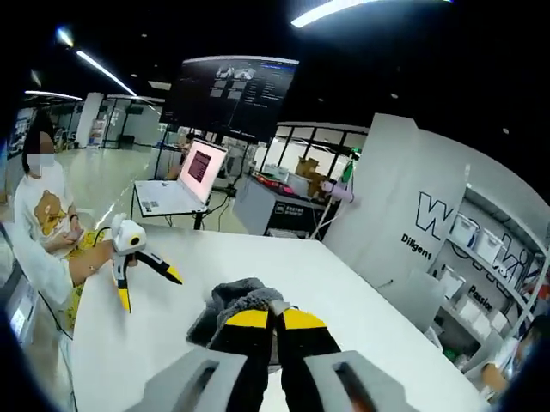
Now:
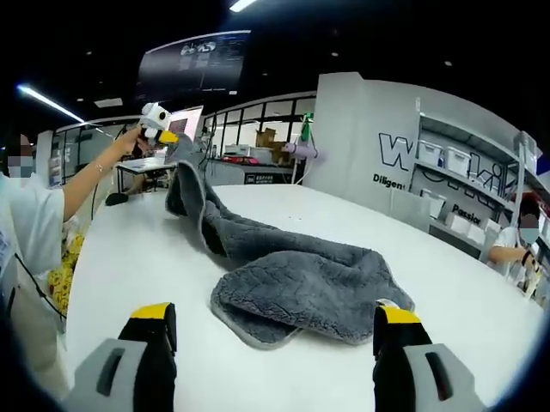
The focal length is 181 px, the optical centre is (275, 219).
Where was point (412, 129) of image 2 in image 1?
[455, 196]
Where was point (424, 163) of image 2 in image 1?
[454, 240]
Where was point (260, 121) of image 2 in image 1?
[308, 143]
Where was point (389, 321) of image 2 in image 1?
on the gripper
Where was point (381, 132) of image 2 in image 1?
[422, 191]
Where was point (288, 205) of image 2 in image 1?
[291, 285]
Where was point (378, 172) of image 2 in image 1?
[408, 232]
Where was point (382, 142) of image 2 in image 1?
[421, 201]
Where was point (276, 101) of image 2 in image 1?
[327, 129]
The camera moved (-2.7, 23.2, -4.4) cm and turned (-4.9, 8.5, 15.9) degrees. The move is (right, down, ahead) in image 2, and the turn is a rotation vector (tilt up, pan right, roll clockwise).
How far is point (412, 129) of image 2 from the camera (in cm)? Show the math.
In image 1: (455, 196)
Lens distortion: too large to triangulate
Estimated depth ≈ 168.2 cm
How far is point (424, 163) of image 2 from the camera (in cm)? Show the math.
In image 1: (454, 240)
Lens distortion: too large to triangulate
Estimated depth ≈ 131.3 cm
